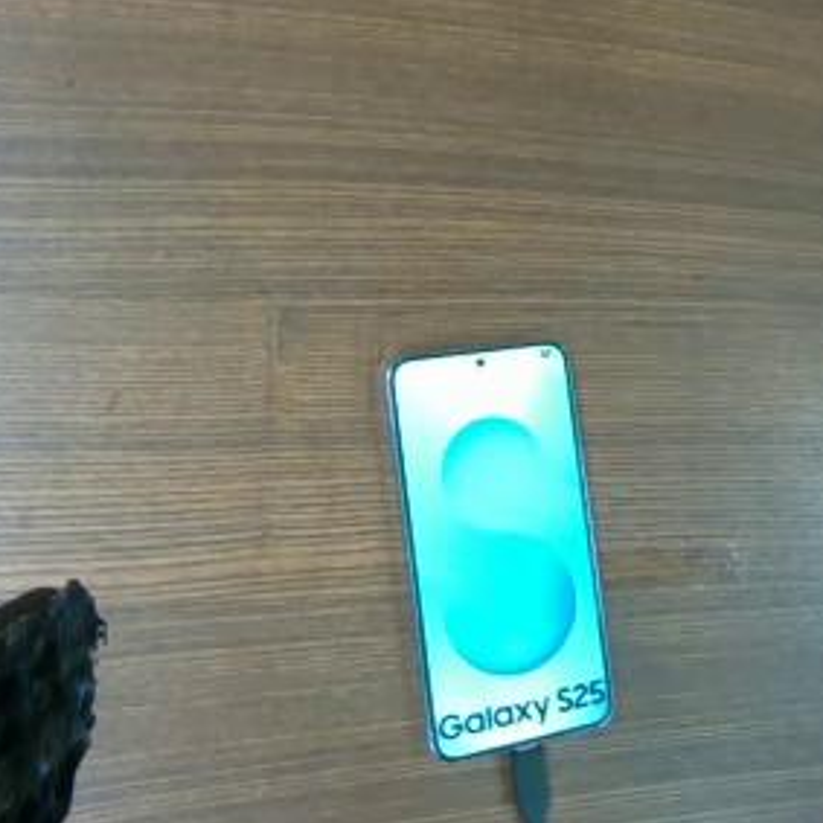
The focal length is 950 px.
**Question:** how long is the phone actually, not in the image
Tell me briefly.
**Answer:** The longest measurement of the phone is around 14.2 centimetres.

**Question:** To grasp the phone, what opening width is needed? Tell me briefly.
**Answer:** The real width of the phone is roughly 6.8 centimetres.

**Question:** Distance of the phone from the lens? Tell me briefly.
**Answer:** The phone appears at a camera distance of 34.9 centimetres.

